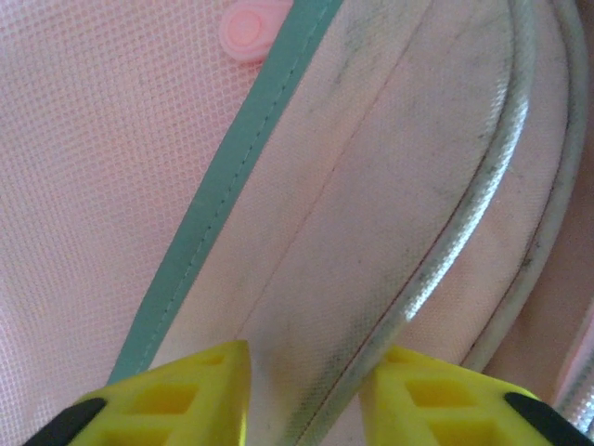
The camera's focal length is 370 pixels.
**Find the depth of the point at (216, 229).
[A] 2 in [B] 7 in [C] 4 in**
C

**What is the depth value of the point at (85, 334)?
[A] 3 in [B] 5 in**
B

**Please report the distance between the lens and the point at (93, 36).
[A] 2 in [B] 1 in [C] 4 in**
C

